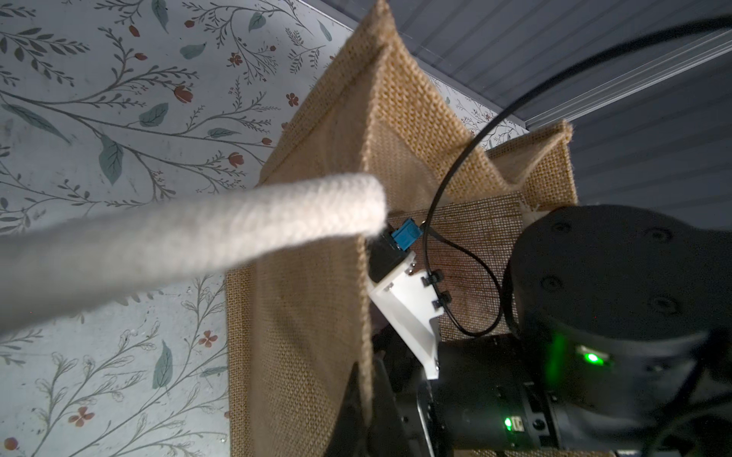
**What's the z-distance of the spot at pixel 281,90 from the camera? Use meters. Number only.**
0.325

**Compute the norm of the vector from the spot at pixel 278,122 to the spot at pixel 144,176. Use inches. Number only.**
5.9

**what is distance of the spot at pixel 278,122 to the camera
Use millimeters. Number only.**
317

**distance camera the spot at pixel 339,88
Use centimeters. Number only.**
9.4

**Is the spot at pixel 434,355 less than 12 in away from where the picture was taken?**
yes

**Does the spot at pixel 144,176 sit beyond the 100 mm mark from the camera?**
yes

